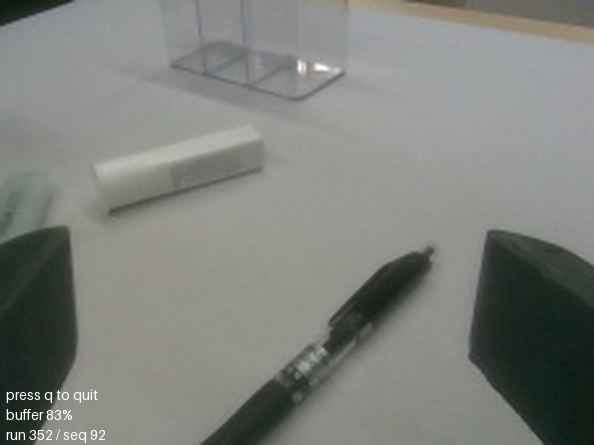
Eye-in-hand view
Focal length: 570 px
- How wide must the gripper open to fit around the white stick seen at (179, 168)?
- About 0.024 m.
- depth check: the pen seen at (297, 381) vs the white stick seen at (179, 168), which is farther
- The white stick.
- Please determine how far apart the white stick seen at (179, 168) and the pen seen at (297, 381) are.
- About 0.137 m.
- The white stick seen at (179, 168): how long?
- About 0.088 m.
